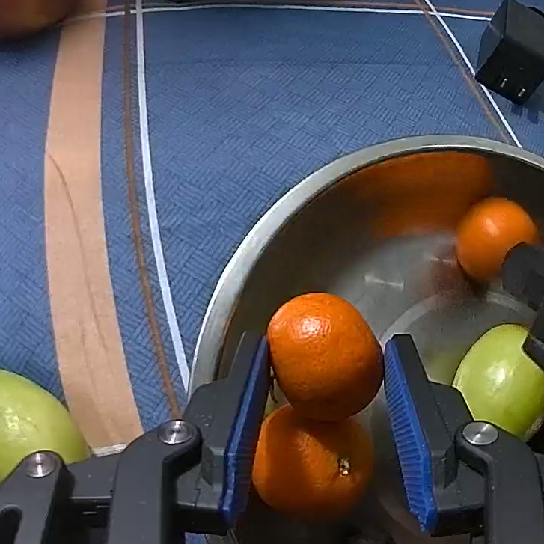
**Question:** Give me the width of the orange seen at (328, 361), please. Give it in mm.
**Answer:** ~27 millimetres.

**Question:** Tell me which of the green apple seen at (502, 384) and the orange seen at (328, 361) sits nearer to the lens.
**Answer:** The orange.

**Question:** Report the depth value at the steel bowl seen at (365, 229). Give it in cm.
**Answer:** ~18.6 centimetres.

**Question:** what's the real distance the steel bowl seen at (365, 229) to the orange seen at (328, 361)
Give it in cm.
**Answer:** ~8.4 centimetres.

